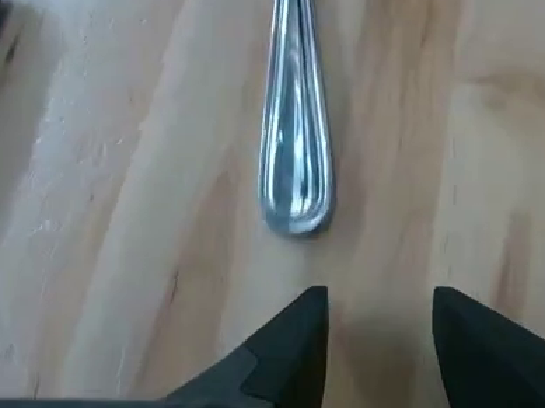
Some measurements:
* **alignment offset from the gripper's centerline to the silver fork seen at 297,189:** left by 21 mm; up by 23 mm
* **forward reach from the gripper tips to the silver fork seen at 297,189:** 26 mm
